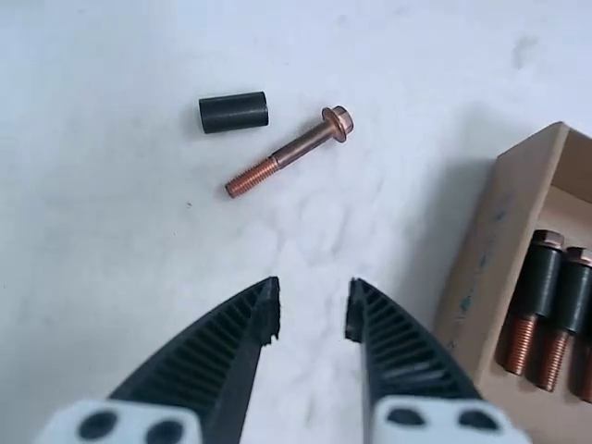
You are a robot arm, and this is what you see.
Prompt: Would you say the point at (409, 37) is behind the black sleeve @ (232, 112), depth-wise, from the camera's view?
Response: yes

Prompt: Camera-to-cardboard box @ (504, 240) range?
Response: 188 mm

Prompt: The point at (326, 59): less than 100 mm from camera?
Response: no

Prompt: Give the depth of the copper bolt @ (291, 150) relative to the camera.
Response: 213 mm

Prompt: Estimate the distance from the camera to the point at (146, 125).
Response: 219 mm

Prompt: Depth-wise, the point at (139, 405) or the point at (284, 365): which comes first?
Response: the point at (139, 405)

